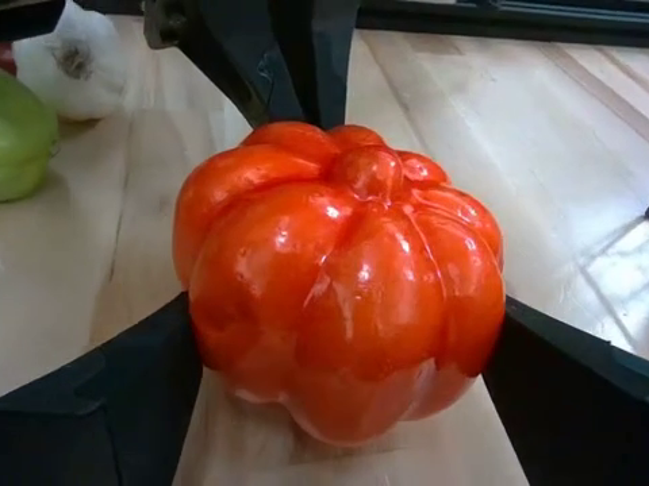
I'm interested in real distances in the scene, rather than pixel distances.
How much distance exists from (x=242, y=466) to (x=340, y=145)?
0.274 feet

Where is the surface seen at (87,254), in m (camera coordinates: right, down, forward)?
(-0.080, 0.004, 0.146)

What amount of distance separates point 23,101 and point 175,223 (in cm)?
8.8

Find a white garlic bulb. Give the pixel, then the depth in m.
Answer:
(83, 68), 0.171 m

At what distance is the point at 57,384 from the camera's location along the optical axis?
0.062m

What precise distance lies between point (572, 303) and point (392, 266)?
0.118 metres

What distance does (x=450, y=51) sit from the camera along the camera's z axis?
0.311 metres

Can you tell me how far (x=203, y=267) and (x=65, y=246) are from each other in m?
0.092

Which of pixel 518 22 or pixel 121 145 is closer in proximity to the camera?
pixel 121 145

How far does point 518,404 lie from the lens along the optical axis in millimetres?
88

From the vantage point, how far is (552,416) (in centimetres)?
7.8

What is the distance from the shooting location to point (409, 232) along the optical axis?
84 mm

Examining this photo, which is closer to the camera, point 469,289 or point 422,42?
point 469,289

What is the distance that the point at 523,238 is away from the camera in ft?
0.610

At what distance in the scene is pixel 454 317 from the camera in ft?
0.271

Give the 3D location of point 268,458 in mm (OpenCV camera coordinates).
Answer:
(-14, 55, 112)

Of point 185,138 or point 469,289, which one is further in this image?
point 185,138

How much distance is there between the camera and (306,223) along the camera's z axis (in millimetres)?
81
